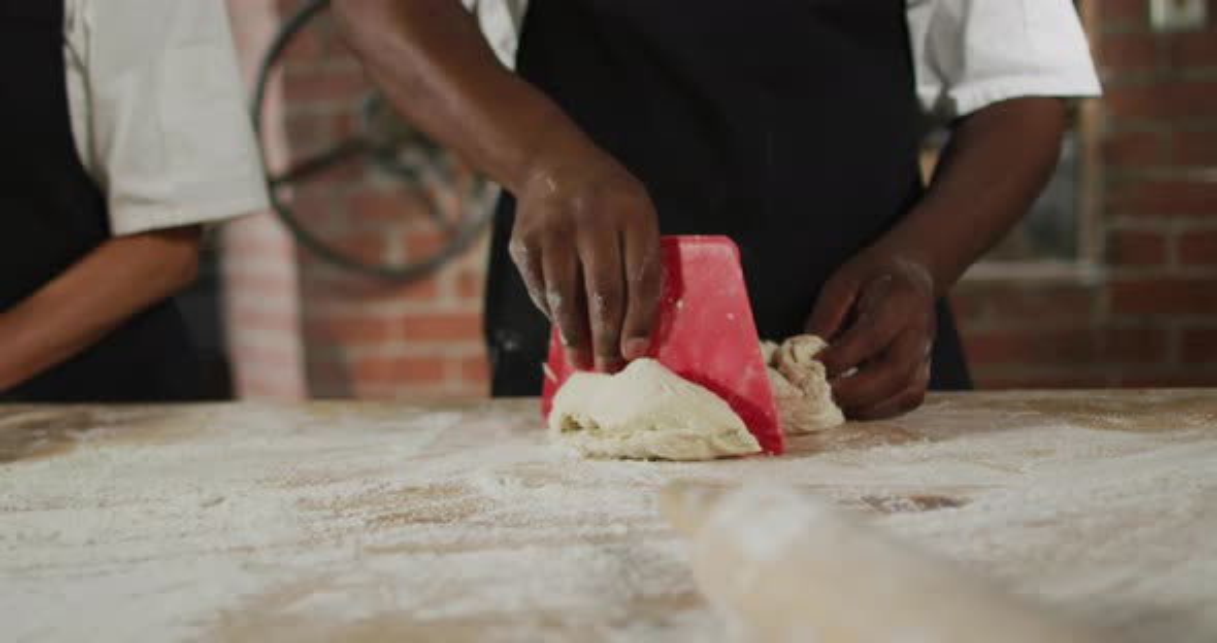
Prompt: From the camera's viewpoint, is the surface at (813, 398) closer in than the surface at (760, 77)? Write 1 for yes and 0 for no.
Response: 1

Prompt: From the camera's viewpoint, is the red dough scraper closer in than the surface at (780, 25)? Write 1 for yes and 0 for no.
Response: 1

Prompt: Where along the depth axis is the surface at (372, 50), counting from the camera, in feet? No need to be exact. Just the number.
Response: 4

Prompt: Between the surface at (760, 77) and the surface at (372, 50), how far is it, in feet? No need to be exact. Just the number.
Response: 1

